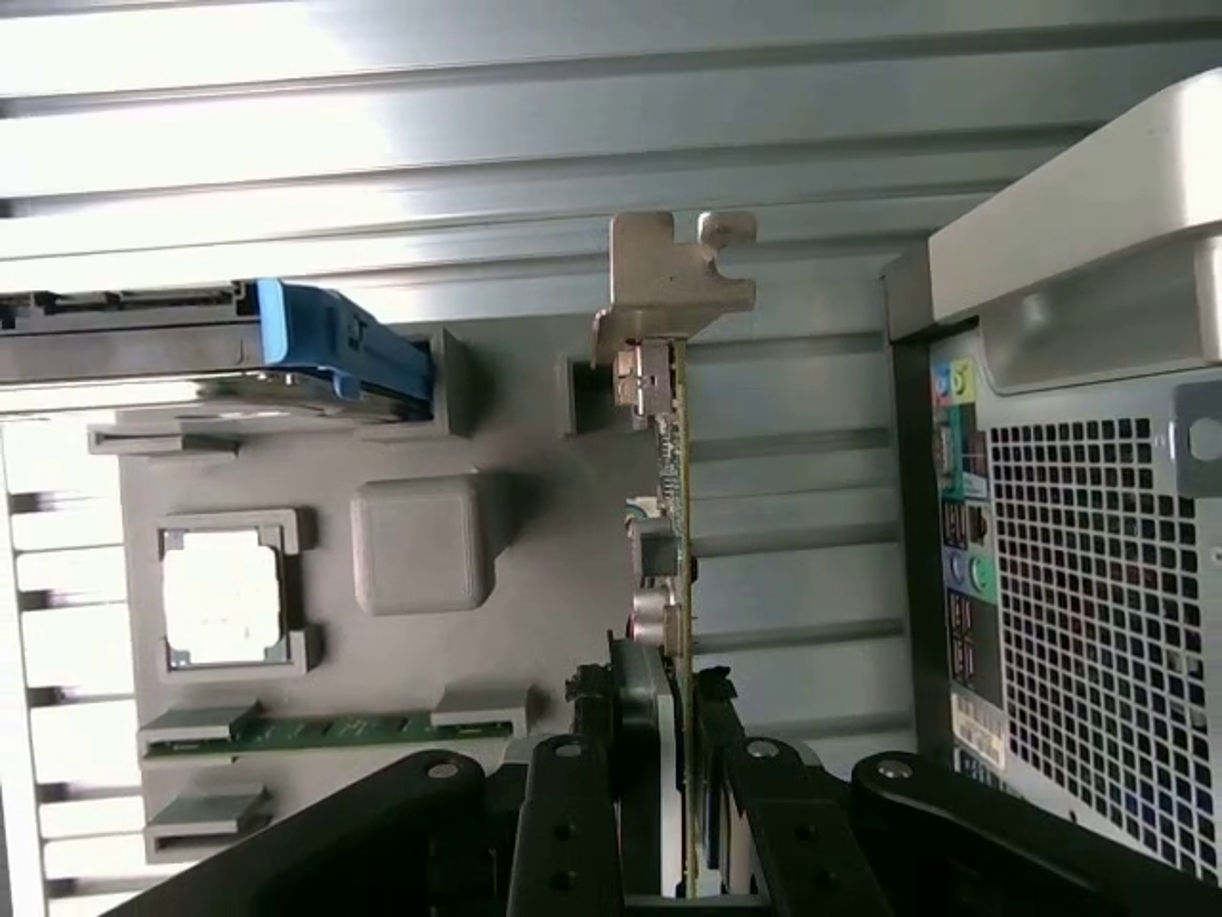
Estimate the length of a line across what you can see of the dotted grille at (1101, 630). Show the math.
Physical span ≈ 11.0 cm
Edges: (1087, 423), (1115, 823)
Apparent span = √((1115 - 1087)² + (823 - 423)²) = 401 px
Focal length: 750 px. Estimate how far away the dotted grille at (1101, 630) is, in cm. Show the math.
Distance from the camera = focal length · physical span / apparent span = 750 · 11.0 / 401 = 20.6 cm
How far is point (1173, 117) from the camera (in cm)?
14.9
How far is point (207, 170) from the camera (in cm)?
30.5
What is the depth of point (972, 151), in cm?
30.7
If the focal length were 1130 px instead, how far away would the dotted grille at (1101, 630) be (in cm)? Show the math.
Distance from the camera = focal length · physical span / apparent span = 1130 · 11.0 / 401 = 31.0 cm
